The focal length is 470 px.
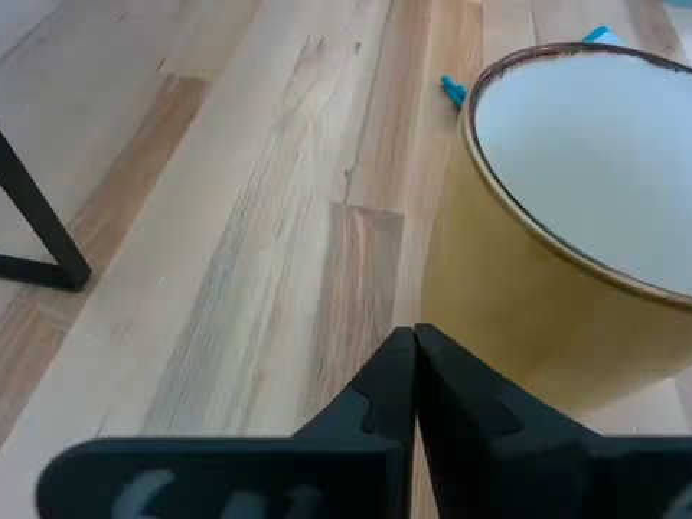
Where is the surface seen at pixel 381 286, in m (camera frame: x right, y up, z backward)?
(0.017, -0.013, -0.225)

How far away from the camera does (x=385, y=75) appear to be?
32.6 cm

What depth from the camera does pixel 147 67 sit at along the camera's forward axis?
1.018 feet

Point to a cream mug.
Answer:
(623, 202)

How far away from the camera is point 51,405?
0.181 m

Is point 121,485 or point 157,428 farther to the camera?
point 157,428

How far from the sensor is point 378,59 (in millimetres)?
338

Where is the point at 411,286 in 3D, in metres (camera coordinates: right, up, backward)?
(0.032, -0.013, -0.226)

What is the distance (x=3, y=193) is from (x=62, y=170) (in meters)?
0.029

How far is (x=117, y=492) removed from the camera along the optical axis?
0.037 meters

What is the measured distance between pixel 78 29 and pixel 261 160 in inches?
7.10

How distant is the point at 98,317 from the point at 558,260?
0.188 meters

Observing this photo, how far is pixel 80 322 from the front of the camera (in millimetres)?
202

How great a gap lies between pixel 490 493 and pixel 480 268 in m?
0.066

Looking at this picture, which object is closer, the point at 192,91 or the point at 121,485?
the point at 121,485

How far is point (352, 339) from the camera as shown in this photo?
20.8cm

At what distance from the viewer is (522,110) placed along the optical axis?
0.129 metres

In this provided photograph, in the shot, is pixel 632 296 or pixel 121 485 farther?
pixel 632 296
